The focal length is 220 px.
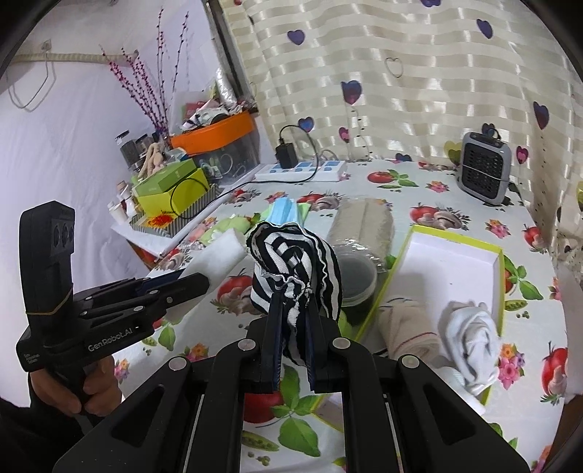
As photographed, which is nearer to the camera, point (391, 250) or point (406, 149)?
point (391, 250)

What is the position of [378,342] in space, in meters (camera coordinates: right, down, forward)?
(0.095, 0.107, 0.213)

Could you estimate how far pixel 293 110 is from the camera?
1.850 ft

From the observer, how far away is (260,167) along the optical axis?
77.5cm

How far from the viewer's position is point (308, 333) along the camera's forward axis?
0.091m

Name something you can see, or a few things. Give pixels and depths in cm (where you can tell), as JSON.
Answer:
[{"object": "dark round container", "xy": [355, 280], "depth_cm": 22.4}, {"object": "small grey heater", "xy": [483, 171]}, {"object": "black-and-white striped cloth", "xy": [295, 266], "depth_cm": 12.1}, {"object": "lime-edged white box", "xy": [456, 262], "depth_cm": 25.4}, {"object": "beige rolled cloth", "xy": [408, 328], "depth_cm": 16.4}, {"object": "white rolled cloth", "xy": [472, 342]}]

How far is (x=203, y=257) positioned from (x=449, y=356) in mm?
257

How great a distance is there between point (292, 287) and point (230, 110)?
0.733 metres

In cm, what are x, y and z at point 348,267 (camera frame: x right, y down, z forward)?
(6.4, 2.5, 23.7)

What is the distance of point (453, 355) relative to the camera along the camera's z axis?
14.8 cm

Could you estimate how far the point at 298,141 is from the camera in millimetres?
631

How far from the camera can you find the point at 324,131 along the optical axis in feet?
1.912

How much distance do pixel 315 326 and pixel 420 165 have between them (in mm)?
581

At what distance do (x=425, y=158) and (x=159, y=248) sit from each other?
0.748 metres

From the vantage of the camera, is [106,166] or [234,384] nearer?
[234,384]

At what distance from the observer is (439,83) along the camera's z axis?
0.326 meters

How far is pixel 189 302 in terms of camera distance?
0.173 meters

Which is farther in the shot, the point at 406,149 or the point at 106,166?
the point at 106,166
